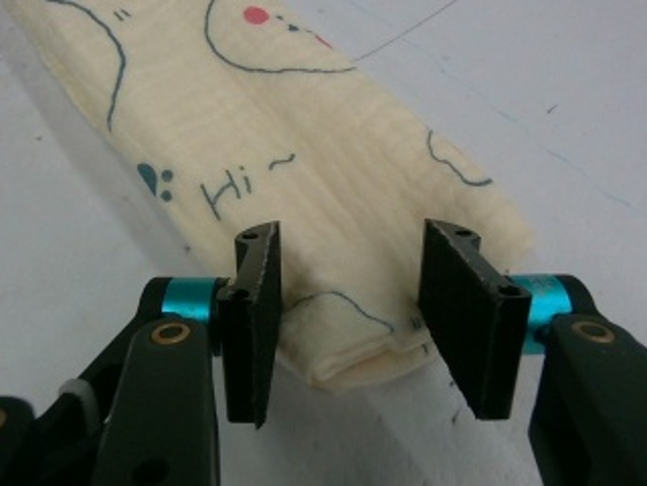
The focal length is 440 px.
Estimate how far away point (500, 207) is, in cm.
9.8
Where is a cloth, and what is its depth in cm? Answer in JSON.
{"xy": [261, 136], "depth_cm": 11.5}
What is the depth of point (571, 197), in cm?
12.5
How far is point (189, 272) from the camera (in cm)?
10.8
